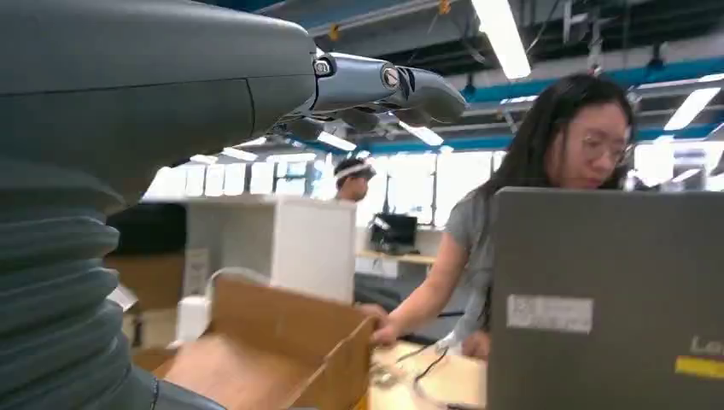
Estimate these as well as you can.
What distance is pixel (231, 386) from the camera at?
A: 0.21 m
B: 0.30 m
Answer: B
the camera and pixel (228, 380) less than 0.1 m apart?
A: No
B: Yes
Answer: A
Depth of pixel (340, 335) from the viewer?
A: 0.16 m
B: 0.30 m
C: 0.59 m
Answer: B
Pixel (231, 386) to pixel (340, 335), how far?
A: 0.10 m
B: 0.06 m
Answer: A
